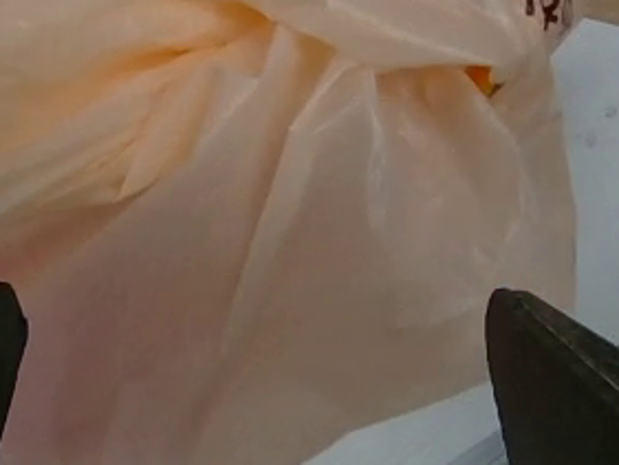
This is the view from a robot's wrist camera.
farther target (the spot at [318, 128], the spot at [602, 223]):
The spot at [602, 223]
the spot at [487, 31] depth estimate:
16 cm
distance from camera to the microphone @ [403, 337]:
Not in the image
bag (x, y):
[188, 95]
